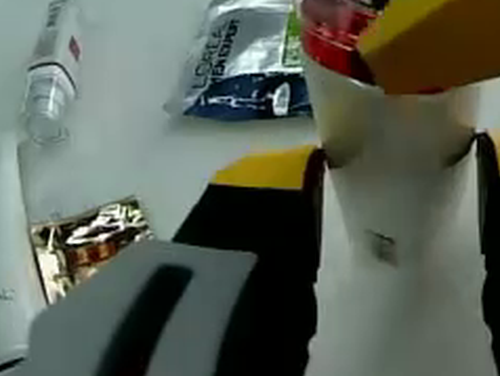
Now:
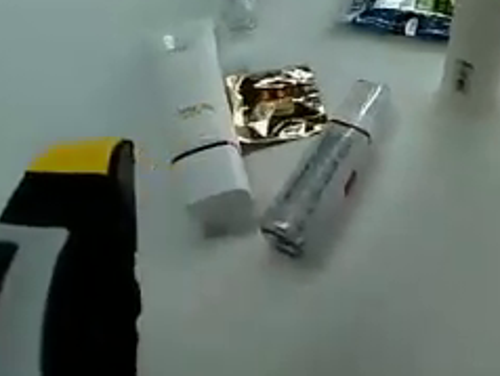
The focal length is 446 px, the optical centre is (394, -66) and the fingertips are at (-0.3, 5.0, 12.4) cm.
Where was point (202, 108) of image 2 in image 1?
out of view
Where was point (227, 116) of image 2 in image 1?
[33, 304]
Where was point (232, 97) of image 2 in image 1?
[43, 265]
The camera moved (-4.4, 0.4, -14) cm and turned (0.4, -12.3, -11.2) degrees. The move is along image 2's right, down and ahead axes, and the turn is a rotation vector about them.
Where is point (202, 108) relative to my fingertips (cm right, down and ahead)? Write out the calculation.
Match in image 1: out of view, so can't triangulate
Depth by eye ≈ 24.1 cm
Right of the camera ≈ -11.8 cm
Down from the camera ≈ 10.7 cm
From the fingertips = (right, down, depth) - fingertips = (-11.8, 10.7, 24.1) - (-0.3, 5.0, 12.4) = (-11.5, 5.7, 11.7) cm
If I closed now, would that point be between the fingertips? no
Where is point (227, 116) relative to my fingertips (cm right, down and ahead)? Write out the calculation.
Match in image 1: (33, 304)
Lens distortion: too large to triangulate
Depth by eye ≈ 24.6 cm
Right of the camera ≈ -10.3 cm
Down from the camera ≈ 11.3 cm
From the fingertips = (right, down, depth) - fingertips = (-10.3, 11.3, 24.6) - (-0.3, 5.0, 12.4) = (-10.0, 6.3, 12.2) cm
If I closed now, would that point be between the fingertips? no
